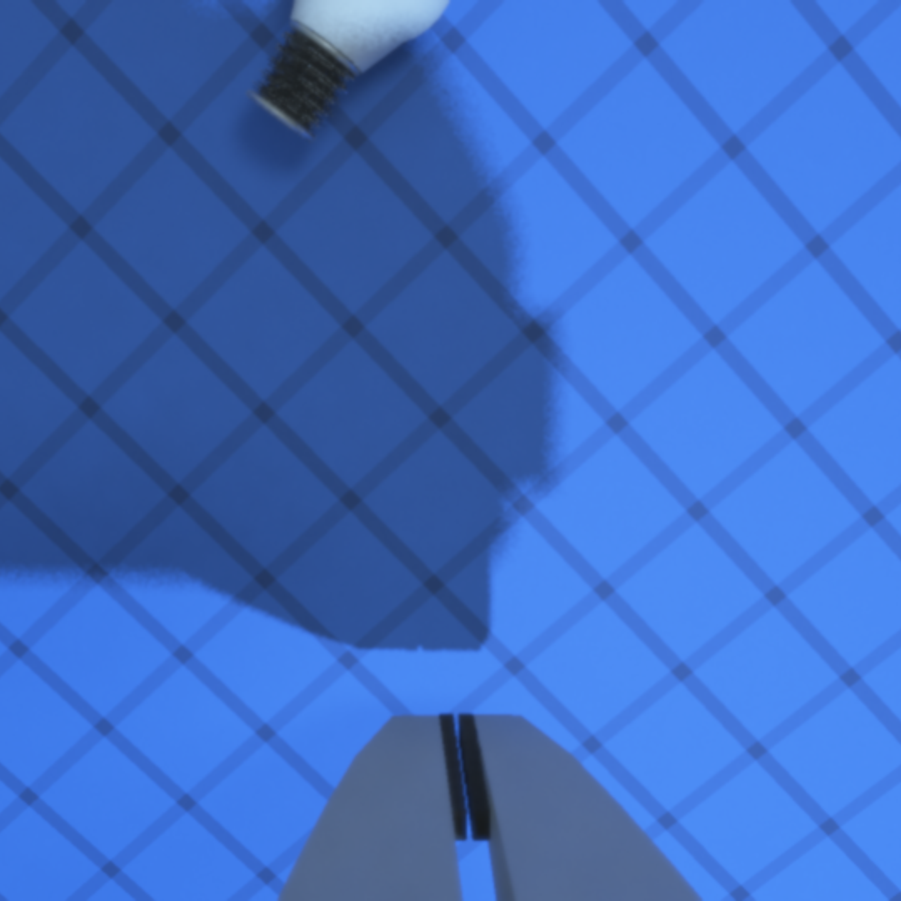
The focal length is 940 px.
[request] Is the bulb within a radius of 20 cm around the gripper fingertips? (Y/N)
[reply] Y.
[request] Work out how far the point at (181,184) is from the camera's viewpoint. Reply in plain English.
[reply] Looks like 14.6 cm.
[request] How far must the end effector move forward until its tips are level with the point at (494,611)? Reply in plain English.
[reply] Estimated 1.8 cm.
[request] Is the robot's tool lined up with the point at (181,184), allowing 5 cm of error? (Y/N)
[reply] N.
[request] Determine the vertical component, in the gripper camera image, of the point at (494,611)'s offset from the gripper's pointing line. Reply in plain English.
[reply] Offset is 1.1 cm up.
